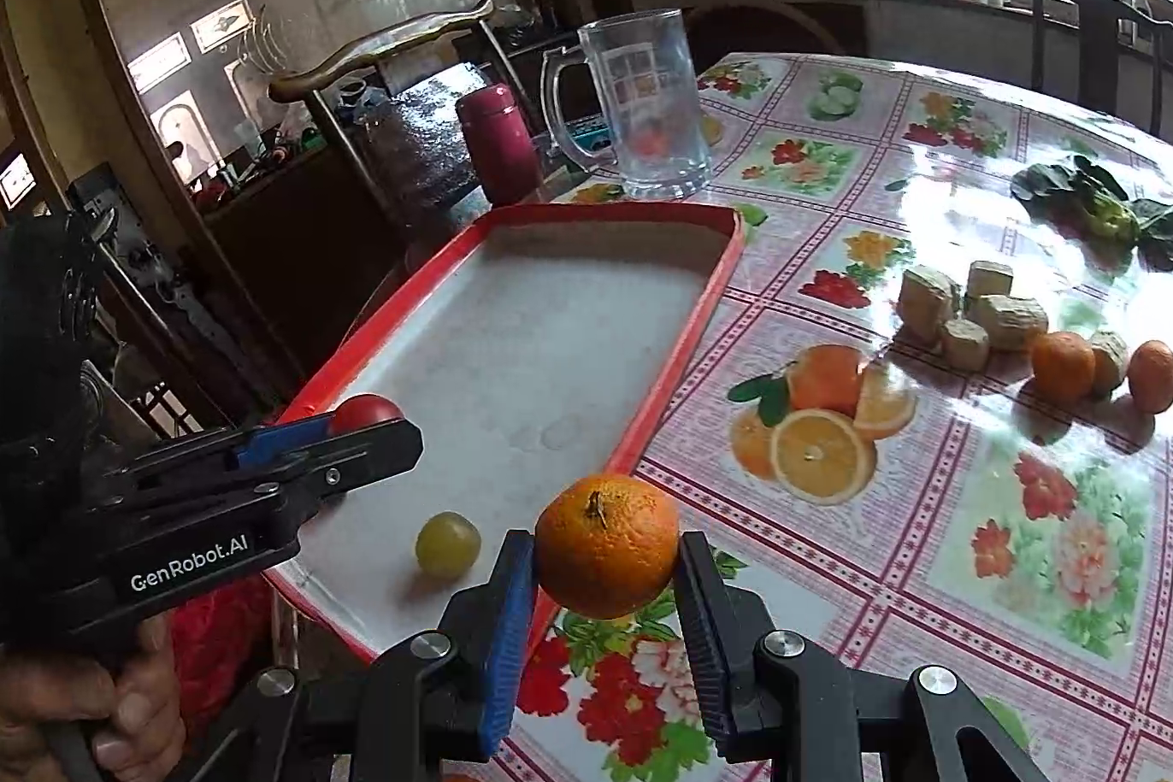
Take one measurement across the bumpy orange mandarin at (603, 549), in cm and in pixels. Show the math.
Actual size ≈ 3.3 cm
Opposite edges: (586, 618), (623, 475)
Size in the image = √((623 - 586)² + (618 - 475)²) = 148 px
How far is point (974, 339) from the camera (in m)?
0.20
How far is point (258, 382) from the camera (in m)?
1.09
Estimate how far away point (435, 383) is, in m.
0.30
